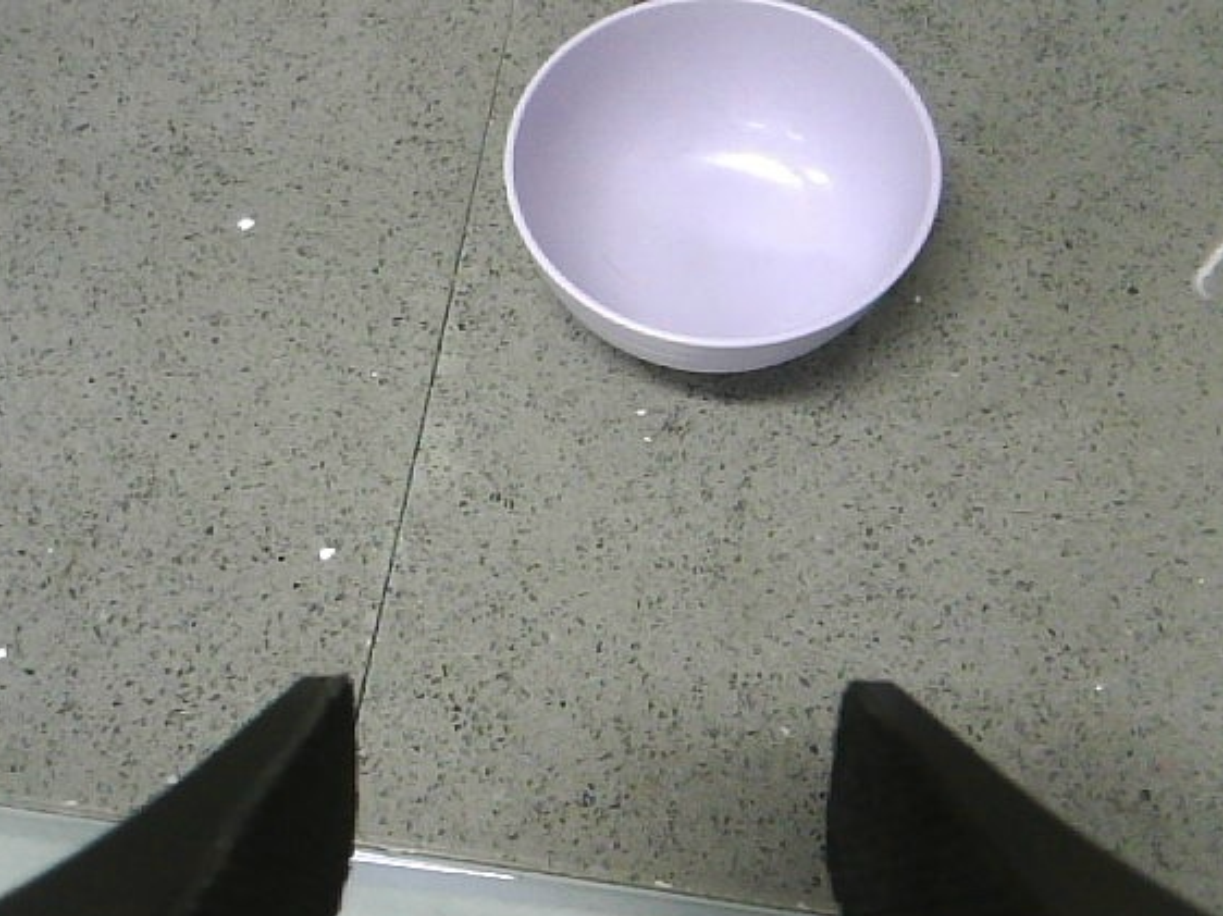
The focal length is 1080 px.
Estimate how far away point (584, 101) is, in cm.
35.8
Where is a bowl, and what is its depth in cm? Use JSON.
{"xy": [725, 162], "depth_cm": 38.0}
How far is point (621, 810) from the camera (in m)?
0.313
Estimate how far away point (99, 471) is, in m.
0.357
